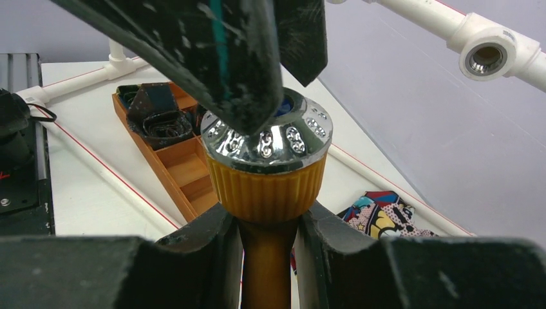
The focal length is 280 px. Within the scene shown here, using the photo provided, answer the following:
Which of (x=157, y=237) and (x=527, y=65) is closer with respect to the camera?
(x=527, y=65)

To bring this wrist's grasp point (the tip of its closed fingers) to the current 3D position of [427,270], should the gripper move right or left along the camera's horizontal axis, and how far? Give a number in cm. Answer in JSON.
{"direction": "right", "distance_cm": 2.0}

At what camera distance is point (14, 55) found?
60.0cm

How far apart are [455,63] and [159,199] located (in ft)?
2.093

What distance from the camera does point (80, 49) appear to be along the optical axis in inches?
25.71

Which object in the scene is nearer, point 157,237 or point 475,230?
point 157,237

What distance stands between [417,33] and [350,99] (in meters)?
0.247

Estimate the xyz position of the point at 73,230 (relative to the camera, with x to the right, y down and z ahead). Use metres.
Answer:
(-0.294, 0.112, 0.410)

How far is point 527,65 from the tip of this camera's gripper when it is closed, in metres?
0.256

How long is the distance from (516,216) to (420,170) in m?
0.198

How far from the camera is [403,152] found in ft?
2.323

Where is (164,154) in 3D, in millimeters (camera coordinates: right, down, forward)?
(-193, -1, 500)

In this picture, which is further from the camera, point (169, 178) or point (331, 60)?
point (331, 60)

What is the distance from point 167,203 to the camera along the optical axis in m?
0.474

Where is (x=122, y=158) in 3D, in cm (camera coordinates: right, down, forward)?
(-27.5, 0.6, 50.8)

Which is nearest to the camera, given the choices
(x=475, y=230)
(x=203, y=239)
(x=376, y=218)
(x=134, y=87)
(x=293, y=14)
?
(x=203, y=239)

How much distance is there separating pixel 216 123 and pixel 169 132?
1.610 ft

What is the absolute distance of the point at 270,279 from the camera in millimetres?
94

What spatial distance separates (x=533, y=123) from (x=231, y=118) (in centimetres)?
63.4

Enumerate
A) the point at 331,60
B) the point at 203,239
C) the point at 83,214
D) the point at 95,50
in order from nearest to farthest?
the point at 203,239, the point at 83,214, the point at 95,50, the point at 331,60

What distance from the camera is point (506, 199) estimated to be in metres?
0.539

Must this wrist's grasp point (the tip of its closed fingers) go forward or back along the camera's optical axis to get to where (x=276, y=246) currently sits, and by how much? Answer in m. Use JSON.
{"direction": "back", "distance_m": 0.059}

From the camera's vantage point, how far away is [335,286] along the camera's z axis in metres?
0.056

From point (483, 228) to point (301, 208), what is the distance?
679 mm

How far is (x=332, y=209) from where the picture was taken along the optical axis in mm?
560

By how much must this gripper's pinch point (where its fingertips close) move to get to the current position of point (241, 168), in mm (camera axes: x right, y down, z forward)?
(-6, -13, -79)

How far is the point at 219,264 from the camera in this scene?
66mm
